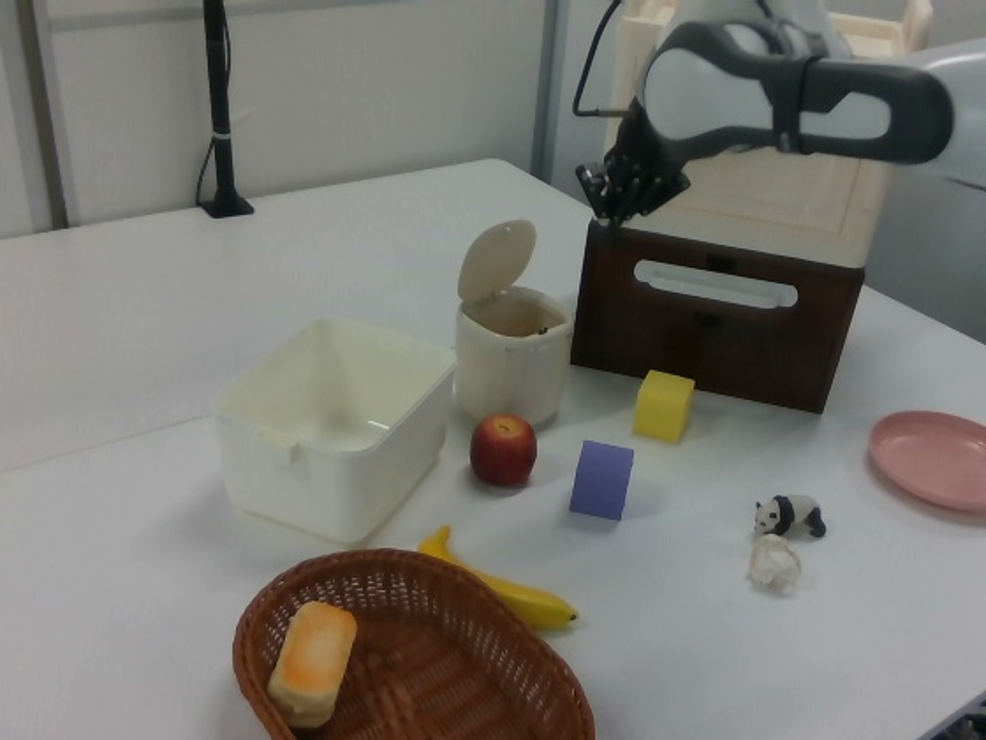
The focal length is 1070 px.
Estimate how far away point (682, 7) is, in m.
0.899
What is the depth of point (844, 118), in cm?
72.0
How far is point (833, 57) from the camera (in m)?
0.839
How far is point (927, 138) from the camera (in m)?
0.688
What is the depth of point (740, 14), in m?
0.866
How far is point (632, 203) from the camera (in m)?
1.077
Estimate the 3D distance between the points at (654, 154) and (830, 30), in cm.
19.8
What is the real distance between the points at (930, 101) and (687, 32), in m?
0.204
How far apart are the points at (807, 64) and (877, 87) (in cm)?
5.7
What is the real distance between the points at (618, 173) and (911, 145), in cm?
37.3
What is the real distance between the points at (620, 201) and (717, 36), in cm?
28.3
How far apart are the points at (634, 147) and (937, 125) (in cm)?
36.1
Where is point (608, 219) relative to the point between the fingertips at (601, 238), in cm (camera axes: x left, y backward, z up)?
-0.4, 3.6, 1.4
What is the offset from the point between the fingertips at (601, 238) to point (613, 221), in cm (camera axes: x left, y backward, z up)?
-1.0, 3.9, 1.1
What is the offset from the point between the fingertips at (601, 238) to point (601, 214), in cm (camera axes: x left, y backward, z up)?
0.4, 5.7, 1.5
